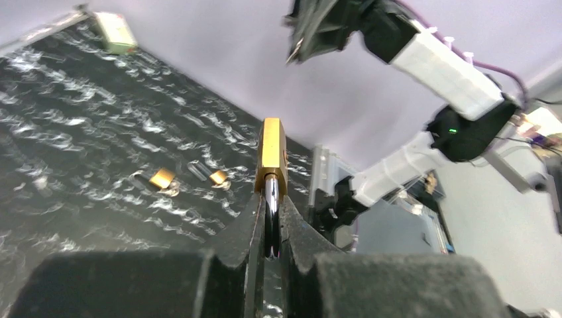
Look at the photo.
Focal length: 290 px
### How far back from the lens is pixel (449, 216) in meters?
2.72 m

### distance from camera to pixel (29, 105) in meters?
0.51 m

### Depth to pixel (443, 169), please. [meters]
3.05 m

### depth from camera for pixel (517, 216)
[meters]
2.21 m

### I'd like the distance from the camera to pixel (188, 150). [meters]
0.64 m

